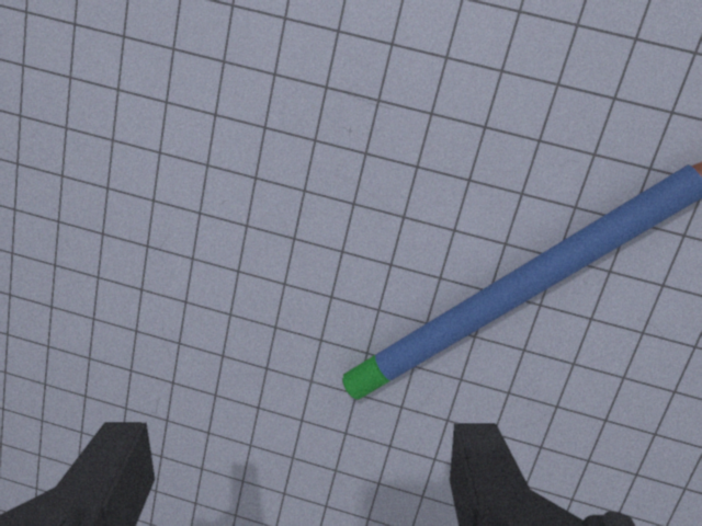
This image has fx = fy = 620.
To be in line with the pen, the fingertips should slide 0.063 m to the right.
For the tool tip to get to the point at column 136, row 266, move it 0.064 m to the left, 0.000 m up and 0.096 m forward.
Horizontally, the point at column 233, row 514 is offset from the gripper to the left.
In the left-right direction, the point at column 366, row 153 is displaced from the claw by 0.015 m to the right.
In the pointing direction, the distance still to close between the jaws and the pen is 0.068 m.
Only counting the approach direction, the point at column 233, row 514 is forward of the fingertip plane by 0.082 m.
